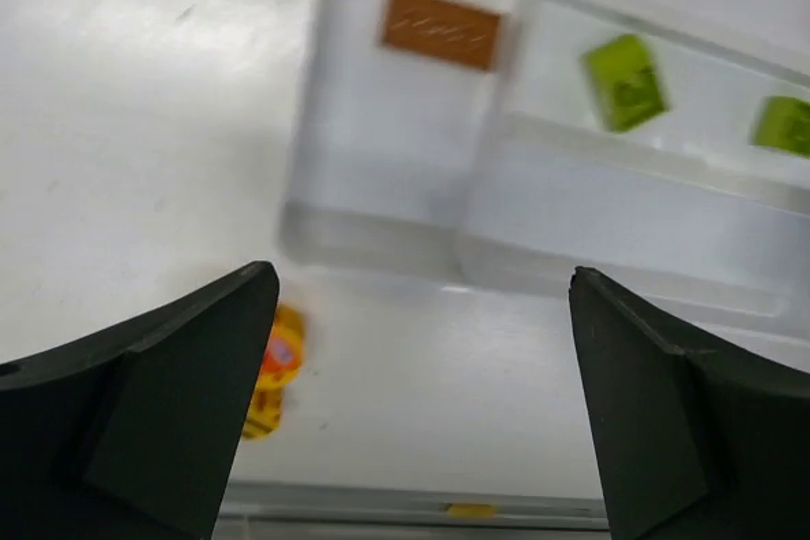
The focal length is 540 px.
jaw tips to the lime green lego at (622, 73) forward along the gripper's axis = 0.17 m.
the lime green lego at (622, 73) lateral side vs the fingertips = Right.
